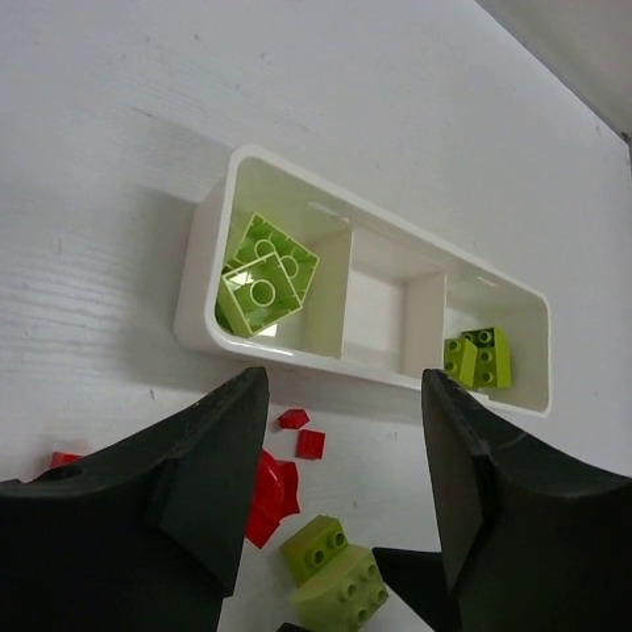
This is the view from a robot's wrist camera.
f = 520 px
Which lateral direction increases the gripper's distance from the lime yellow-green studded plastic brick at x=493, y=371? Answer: Left
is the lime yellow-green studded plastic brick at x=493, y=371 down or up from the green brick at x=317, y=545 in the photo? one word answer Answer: Up
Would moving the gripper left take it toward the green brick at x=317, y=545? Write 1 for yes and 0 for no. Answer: 1
